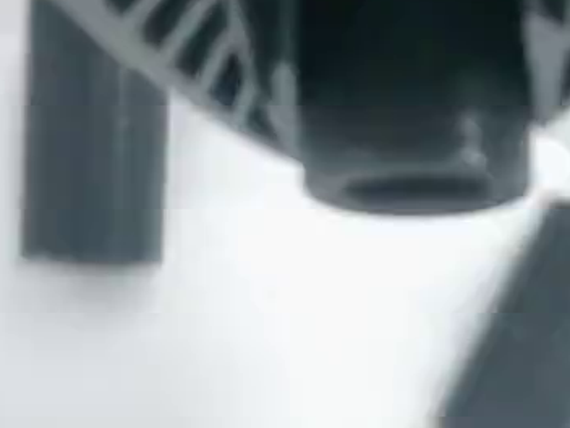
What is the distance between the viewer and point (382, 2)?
0.350 ft

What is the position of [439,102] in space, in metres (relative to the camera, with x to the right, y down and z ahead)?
(0.022, -0.016, 0.105)

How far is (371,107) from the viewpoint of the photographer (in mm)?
107

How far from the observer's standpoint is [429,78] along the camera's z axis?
0.344 ft

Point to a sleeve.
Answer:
(416, 171)

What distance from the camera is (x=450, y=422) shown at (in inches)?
6.62

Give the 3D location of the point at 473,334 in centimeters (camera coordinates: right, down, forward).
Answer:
(4.7, 3.0, 17.9)

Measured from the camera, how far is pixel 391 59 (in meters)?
0.106

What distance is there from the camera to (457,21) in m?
0.105

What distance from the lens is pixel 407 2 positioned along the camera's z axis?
4.17 inches

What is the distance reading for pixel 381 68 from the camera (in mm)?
107

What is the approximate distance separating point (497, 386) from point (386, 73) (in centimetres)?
8.9
